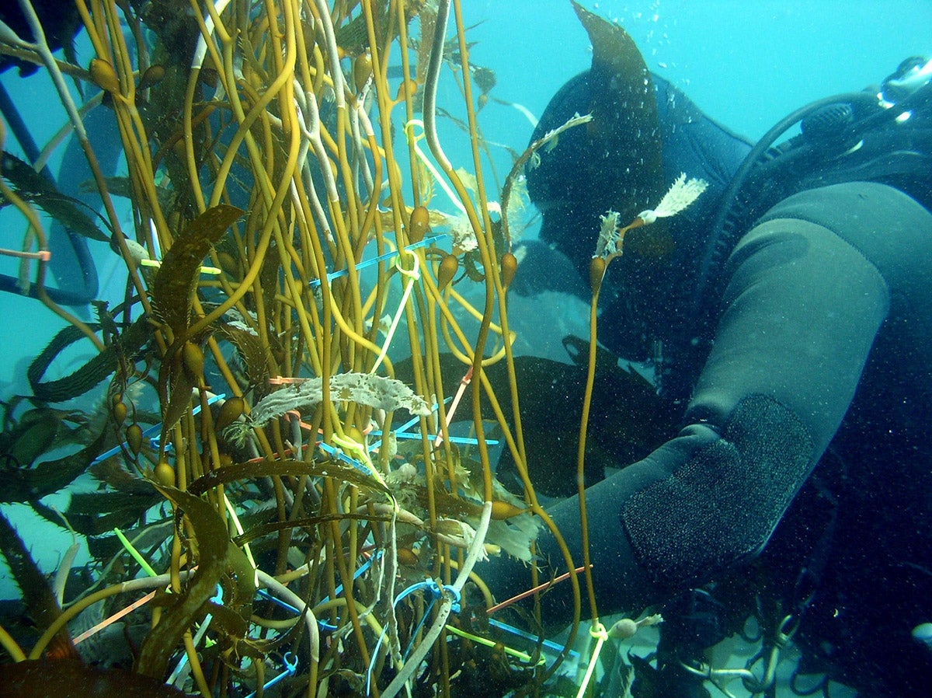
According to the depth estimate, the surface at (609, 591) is 50 centimetres from the camera.
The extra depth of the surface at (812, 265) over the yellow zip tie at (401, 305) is 19 centimetres.
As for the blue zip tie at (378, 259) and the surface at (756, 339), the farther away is the surface at (756, 339).
